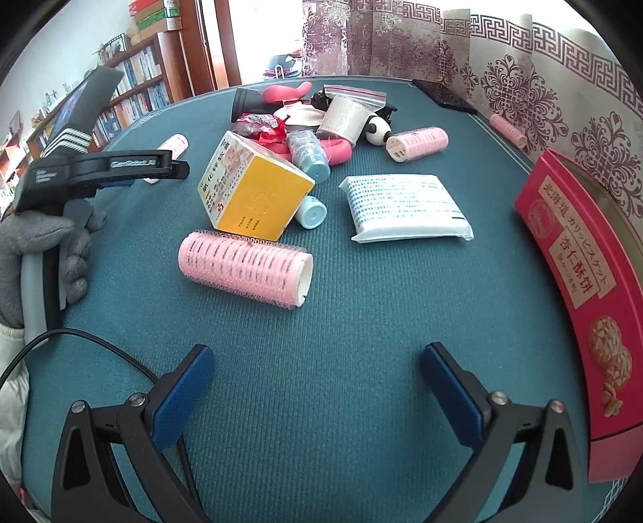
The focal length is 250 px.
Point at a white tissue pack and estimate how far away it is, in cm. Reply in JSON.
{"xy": [406, 207], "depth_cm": 13.7}
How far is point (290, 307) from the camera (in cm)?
12.6
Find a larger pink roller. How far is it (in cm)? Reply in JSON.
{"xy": [245, 264], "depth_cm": 11.1}
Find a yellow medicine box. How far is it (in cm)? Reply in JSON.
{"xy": [253, 197], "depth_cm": 11.7}
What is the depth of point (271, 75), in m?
2.26
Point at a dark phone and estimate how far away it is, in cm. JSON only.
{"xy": [442, 97], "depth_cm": 31.6}
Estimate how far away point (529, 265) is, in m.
0.13
